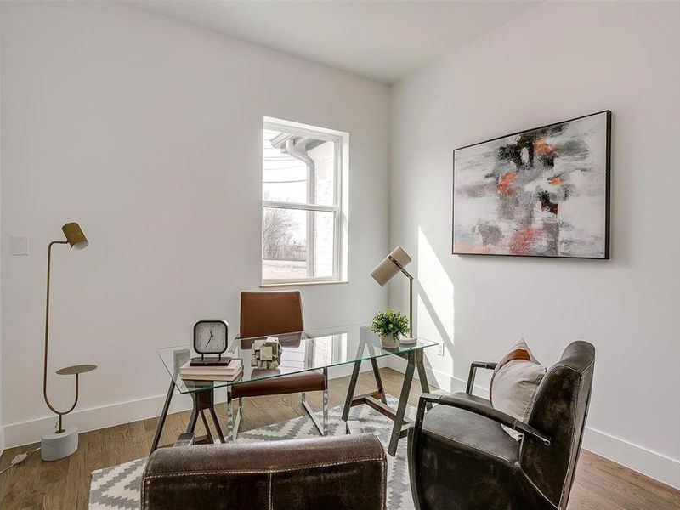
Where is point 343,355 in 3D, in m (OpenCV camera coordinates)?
(0.02, 0.57, 2.30)

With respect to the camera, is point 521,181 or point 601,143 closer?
point 601,143

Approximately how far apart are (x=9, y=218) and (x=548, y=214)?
11.0ft

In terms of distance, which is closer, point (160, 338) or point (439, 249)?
point (160, 338)

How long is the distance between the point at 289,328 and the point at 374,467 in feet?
7.01

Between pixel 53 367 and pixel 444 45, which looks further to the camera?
pixel 444 45

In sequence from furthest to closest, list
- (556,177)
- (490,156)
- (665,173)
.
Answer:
(490,156) > (556,177) > (665,173)

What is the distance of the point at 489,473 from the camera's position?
1.51 meters

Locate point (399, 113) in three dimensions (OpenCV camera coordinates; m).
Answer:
(0.59, -1.41, 4.01)

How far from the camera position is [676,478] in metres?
2.07

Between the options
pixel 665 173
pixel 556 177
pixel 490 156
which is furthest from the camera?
pixel 490 156

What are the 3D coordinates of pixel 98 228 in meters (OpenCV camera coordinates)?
(-1.62, -0.18, 2.75)

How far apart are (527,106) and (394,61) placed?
51.6 inches

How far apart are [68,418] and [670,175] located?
3856mm

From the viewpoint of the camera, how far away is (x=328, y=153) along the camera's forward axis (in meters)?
3.94

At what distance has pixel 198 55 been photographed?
3.07 meters

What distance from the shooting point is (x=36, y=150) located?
2559 mm

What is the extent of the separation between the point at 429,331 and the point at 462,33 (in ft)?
8.12

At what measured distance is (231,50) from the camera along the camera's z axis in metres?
3.22

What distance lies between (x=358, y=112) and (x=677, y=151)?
2557 mm

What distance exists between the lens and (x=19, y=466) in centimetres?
227

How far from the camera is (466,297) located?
10.7 feet

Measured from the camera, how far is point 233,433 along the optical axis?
2190mm
